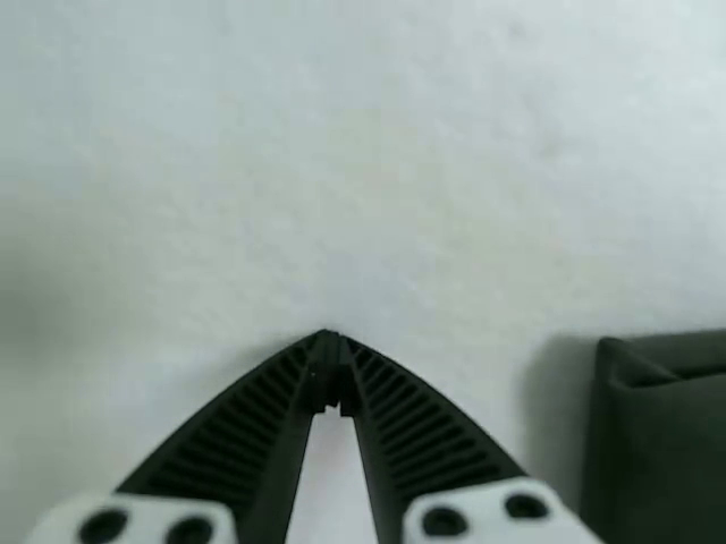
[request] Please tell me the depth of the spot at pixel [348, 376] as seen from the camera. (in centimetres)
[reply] 11.4
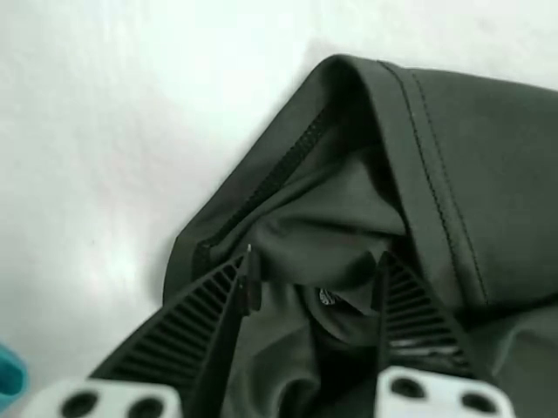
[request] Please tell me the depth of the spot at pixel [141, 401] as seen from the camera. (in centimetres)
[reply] 7.2
